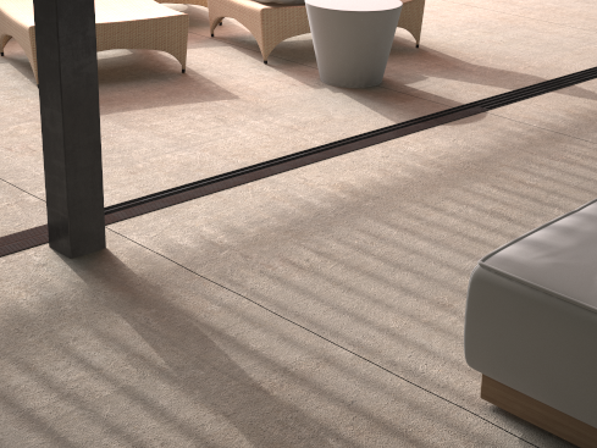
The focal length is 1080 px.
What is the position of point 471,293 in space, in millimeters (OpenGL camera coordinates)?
(392, -157, -2427)

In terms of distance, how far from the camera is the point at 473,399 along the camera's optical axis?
2574mm

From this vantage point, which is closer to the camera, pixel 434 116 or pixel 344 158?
pixel 344 158

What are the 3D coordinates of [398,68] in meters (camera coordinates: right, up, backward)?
(0.52, 0.81, -5.55)

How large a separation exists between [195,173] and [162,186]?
0.17 metres

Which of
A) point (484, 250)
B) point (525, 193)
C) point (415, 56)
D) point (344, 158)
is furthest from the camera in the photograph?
point (415, 56)

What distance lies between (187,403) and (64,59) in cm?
109

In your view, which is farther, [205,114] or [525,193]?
[205,114]

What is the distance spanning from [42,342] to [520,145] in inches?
89.6

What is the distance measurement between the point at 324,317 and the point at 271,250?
467mm

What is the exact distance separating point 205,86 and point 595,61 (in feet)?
7.14

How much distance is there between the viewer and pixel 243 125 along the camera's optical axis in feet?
15.1

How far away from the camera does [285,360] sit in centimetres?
274

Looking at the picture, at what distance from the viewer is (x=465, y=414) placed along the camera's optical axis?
2516mm

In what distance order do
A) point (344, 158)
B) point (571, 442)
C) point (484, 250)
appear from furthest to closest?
point (344, 158), point (484, 250), point (571, 442)

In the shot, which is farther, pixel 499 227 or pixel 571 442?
pixel 499 227

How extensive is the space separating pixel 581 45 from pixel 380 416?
4198 mm

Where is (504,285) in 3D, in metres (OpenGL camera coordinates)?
(0.45, -0.13, -2.35)

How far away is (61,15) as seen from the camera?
301cm

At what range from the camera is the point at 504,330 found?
238 cm

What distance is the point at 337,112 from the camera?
15.7 feet

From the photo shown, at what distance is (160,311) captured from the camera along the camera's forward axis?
9.77ft

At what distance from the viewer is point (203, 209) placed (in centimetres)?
367
